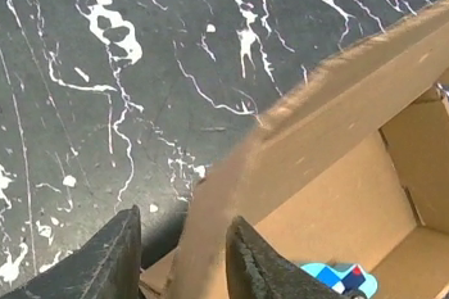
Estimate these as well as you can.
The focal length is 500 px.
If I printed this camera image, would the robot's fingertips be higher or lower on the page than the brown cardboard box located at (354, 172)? lower
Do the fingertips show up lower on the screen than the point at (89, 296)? no
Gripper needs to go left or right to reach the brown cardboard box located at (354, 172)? right
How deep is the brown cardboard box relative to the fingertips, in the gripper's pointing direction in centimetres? 11
